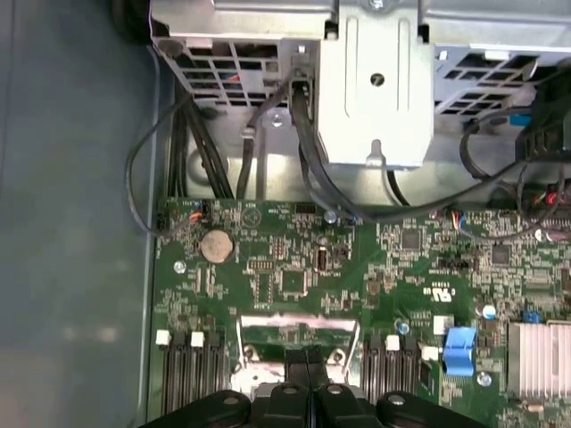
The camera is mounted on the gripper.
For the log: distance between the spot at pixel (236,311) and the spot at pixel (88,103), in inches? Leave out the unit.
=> 5.6
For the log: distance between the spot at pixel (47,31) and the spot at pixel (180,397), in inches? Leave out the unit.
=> 7.9
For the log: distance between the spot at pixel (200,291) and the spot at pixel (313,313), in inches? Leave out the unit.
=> 2.9
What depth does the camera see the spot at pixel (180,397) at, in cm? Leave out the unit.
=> 21.5
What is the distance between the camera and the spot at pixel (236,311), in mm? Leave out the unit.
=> 223
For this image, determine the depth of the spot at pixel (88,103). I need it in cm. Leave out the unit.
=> 15.1
